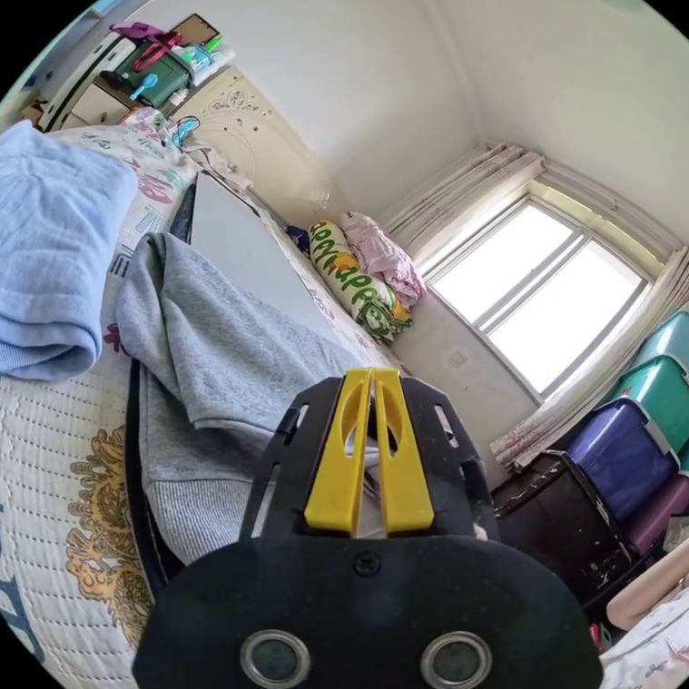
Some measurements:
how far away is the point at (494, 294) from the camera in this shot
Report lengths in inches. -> 85.3 in
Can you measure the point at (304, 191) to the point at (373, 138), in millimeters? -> 945 mm
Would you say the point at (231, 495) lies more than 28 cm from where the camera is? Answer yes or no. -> no
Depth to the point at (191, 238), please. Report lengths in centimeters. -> 48.4 cm
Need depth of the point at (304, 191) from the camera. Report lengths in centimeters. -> 232.4 cm
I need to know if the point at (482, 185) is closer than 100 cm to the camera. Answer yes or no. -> no
